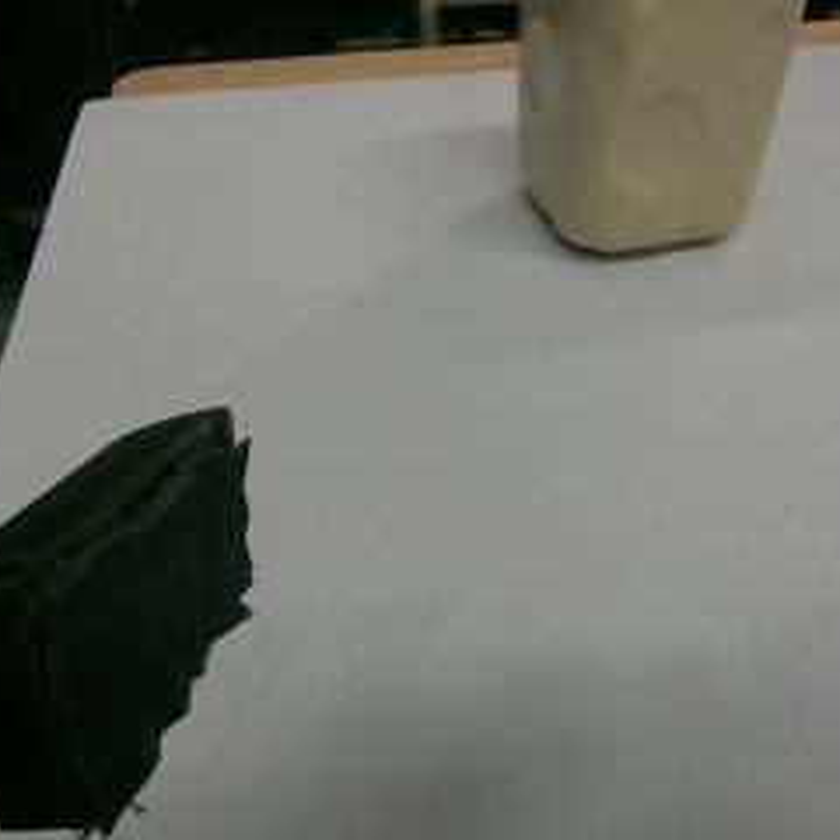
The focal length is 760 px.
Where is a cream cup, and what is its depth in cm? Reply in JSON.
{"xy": [652, 120], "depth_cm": 24.8}
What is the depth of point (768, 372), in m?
0.248
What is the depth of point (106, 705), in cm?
6.5
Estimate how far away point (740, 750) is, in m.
0.162
